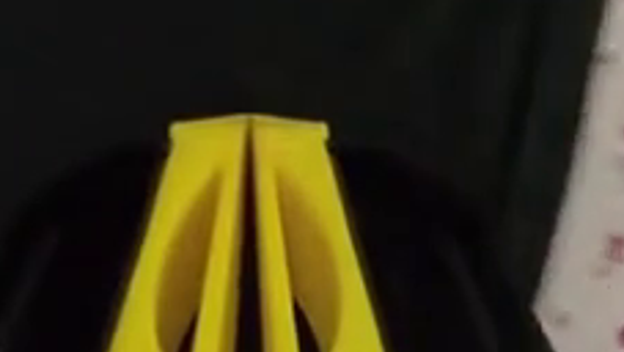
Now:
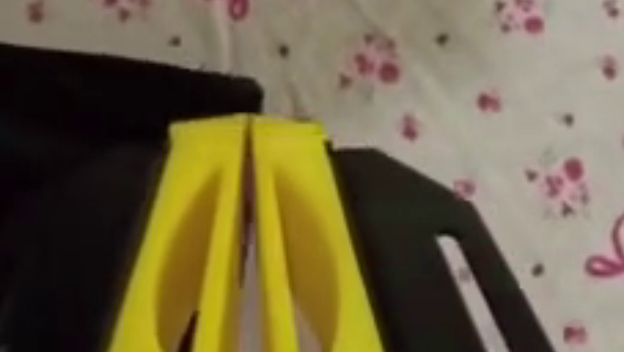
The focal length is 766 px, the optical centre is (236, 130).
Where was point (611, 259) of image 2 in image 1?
out of view
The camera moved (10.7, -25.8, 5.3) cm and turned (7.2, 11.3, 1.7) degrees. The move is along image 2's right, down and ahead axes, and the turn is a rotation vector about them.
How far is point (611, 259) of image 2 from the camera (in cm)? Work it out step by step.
Same point in image 1: out of view, so can't triangulate
Estimated depth: about 18.6 cm
